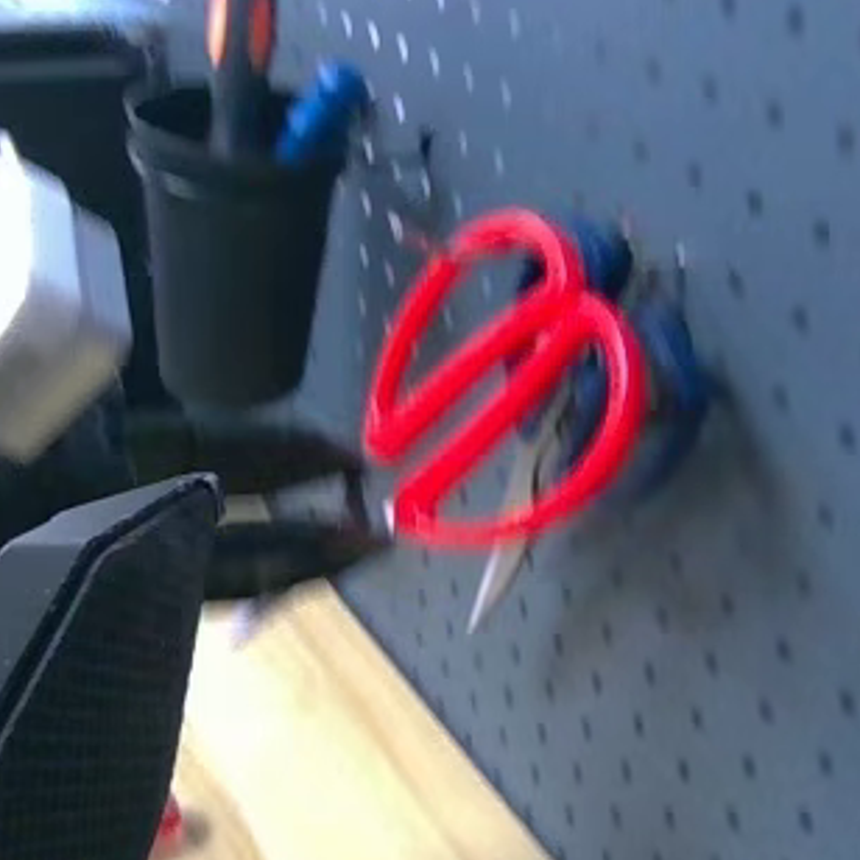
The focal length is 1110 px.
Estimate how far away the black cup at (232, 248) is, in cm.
41.7
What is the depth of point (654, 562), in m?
0.352
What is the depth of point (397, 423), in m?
0.288
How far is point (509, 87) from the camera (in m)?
0.363
